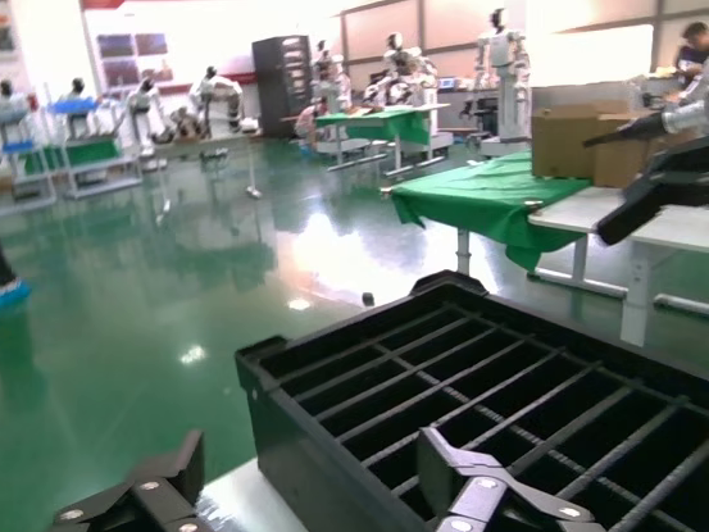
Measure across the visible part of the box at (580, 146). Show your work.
Actual span ≈ 24.4 cm
Edge pixels: (580, 105), (580, 177)
Span in the image = 177 - 105 = 72 px
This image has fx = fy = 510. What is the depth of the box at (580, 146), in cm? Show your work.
Distance = focal length * actual span / span in the image = 510 * 24.4 / 72 = 172.8 cm
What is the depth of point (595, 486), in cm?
38.1
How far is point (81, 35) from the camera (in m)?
6.991
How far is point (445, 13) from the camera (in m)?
6.993
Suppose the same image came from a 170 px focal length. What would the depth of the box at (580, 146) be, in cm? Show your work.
Distance = focal length * actual span / span in the image = 170 * 24.4 / 72 = 57.6 cm
